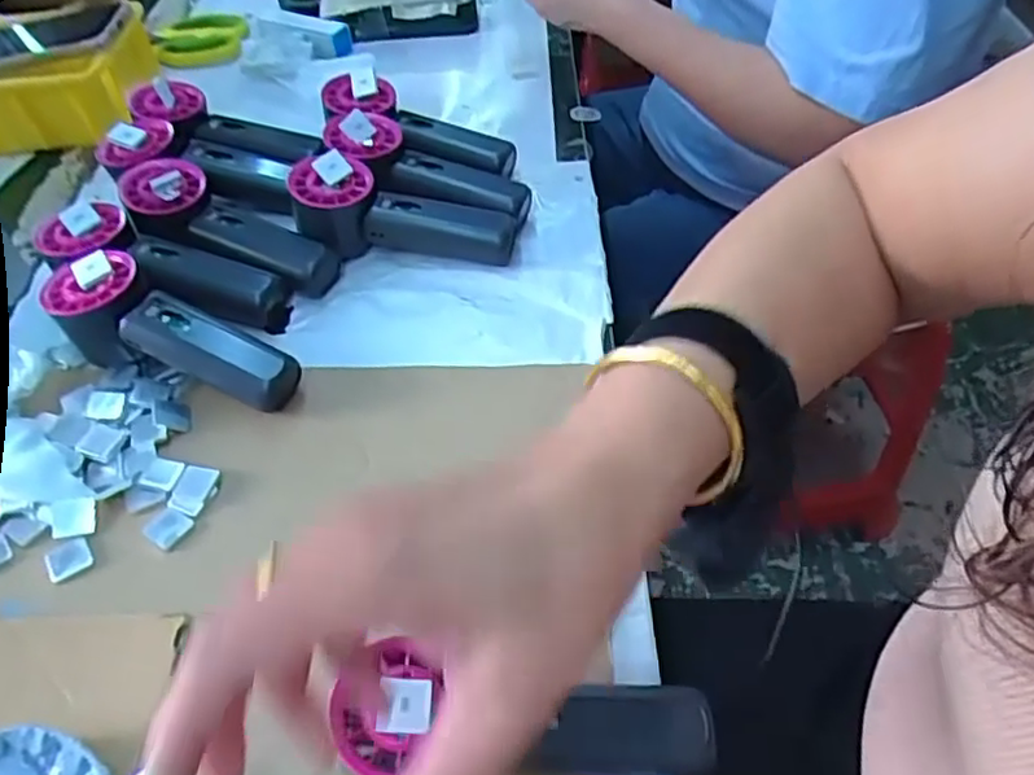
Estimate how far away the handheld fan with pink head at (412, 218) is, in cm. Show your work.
Edge pixels: (285, 182), (507, 264)
Real size ≈ 16.5 cm
Apparent size = √((507 - 285)² + (264 - 182)²) = 237 px
Focal length ≈ 780 px
Distance = focal length × real size / apparent size = 780 × 16.5 / 237 = 54.3 cm
